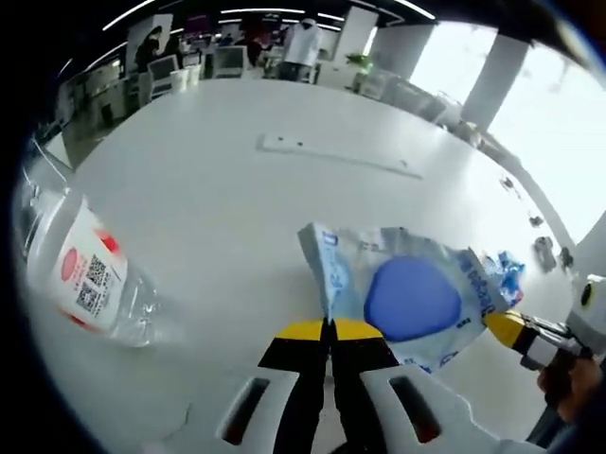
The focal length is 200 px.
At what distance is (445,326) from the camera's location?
0.147m

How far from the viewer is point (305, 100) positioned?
465 mm

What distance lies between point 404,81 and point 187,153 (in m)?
1.444

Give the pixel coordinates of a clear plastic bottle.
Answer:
(85, 270)

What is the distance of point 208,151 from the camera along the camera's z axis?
239 millimetres

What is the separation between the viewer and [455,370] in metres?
0.132

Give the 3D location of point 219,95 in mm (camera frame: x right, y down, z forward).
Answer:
(-292, -389, 410)

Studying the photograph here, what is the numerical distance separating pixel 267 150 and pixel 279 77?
2569 millimetres

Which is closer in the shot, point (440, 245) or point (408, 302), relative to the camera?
point (408, 302)

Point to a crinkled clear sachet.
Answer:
[402,292]

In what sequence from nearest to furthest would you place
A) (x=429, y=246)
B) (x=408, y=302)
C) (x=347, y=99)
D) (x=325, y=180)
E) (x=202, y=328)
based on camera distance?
(x=202, y=328)
(x=408, y=302)
(x=429, y=246)
(x=325, y=180)
(x=347, y=99)

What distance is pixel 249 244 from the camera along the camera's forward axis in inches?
6.70

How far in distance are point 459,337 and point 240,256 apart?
0.215 m

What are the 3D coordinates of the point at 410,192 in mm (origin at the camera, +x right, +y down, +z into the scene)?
(138, -64, 290)

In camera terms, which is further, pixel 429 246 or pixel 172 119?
pixel 172 119

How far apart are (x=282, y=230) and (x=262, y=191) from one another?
0.189ft

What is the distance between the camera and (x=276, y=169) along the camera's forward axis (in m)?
0.243

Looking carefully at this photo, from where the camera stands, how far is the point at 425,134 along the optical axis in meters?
0.575

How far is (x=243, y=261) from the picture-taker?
0.159 meters
